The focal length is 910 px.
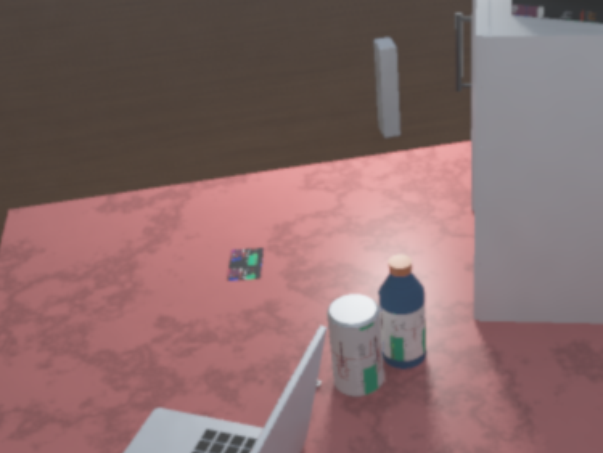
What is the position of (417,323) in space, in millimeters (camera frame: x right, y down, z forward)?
(151, 127, 1172)

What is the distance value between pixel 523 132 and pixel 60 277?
2.553 feet

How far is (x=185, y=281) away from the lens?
1.429 meters

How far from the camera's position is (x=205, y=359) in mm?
1269

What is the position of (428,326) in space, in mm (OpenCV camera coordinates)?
(180, 143, 1277)

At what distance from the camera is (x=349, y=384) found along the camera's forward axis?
3.806 feet

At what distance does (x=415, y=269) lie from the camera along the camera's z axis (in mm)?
1397

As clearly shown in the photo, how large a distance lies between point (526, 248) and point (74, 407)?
0.633 metres

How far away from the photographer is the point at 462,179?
1613 millimetres

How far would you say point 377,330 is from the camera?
1.129 m

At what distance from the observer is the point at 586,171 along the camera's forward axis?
1119mm

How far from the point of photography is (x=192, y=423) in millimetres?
1149

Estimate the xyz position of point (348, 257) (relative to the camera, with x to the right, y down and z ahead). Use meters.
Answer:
(0.074, 0.050, 1.440)

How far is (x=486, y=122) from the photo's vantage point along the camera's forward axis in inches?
43.54
